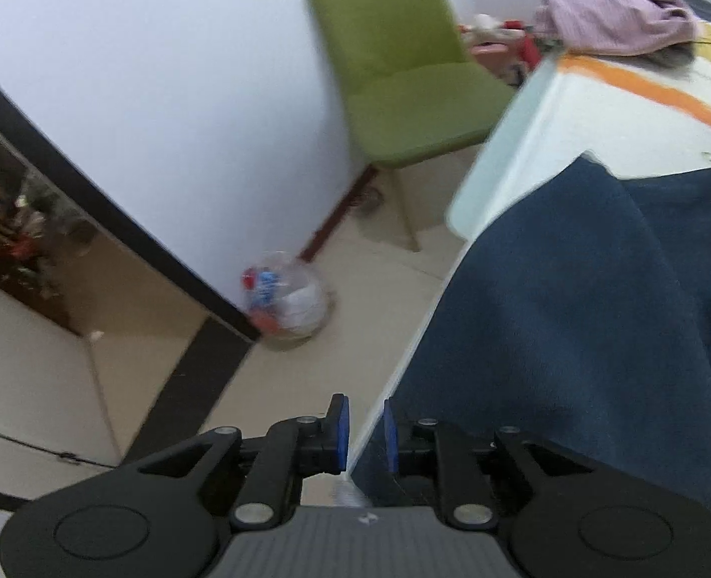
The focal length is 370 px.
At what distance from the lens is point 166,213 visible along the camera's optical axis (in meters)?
0.860

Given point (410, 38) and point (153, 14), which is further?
point (410, 38)

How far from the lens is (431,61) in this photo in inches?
39.27

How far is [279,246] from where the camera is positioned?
1.217 m

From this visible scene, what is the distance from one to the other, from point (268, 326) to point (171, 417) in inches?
21.27

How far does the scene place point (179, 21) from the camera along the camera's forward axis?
2.067 ft

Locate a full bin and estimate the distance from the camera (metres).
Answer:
(287, 305), 1.107 metres

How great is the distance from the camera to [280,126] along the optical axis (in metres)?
1.010

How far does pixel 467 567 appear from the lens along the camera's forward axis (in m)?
0.040

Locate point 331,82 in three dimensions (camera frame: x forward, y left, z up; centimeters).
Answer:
(106.9, 8.2, 66.6)

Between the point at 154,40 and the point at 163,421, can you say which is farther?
the point at 163,421

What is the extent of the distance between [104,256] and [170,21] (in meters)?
1.661

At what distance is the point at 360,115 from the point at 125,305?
137.2 centimetres

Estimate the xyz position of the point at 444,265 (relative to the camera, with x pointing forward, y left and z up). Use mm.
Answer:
(1180, -288, 76)

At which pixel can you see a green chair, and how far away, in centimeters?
(400, 69), 101.9 centimeters

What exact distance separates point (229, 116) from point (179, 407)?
98.9cm

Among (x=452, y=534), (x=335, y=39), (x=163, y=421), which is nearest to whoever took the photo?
(x=452, y=534)

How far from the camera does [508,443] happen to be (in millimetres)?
78

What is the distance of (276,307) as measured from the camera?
1.104 metres
